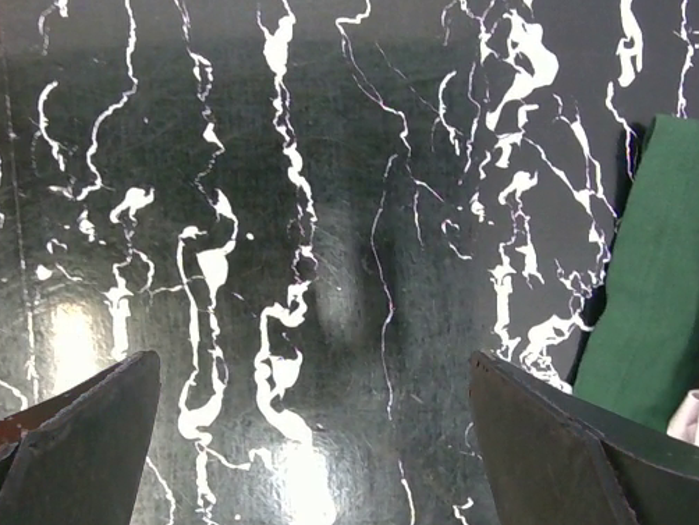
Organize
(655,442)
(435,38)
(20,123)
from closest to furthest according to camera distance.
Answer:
(655,442)
(20,123)
(435,38)

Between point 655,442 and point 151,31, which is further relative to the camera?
point 151,31

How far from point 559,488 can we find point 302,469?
195 millimetres

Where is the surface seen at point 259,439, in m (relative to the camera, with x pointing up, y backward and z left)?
(-0.088, -0.264, 0.045)

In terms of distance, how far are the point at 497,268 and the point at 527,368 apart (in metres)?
0.055

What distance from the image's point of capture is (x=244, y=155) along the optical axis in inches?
10.32

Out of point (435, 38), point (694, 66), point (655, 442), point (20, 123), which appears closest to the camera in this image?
point (655, 442)

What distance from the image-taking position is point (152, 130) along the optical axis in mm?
255

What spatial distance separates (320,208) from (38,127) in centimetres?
13.7

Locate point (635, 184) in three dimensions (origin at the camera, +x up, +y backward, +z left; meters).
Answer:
(0.039, -0.284, -0.144)

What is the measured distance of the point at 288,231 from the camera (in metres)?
0.266

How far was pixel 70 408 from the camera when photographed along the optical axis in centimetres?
9.8

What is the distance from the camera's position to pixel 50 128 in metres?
0.248

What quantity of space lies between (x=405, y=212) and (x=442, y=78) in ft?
0.223

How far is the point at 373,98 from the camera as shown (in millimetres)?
271

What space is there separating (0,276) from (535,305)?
0.862 feet

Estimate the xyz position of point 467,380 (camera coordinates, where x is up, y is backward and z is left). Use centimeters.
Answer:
(-6.1, -28.0, -6.0)

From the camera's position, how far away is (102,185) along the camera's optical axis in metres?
0.252

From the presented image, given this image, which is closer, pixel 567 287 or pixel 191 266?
pixel 191 266

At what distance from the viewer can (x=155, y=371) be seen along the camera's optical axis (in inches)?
5.82

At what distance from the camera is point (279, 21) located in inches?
10.40

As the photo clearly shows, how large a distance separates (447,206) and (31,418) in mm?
220

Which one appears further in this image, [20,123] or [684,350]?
[684,350]
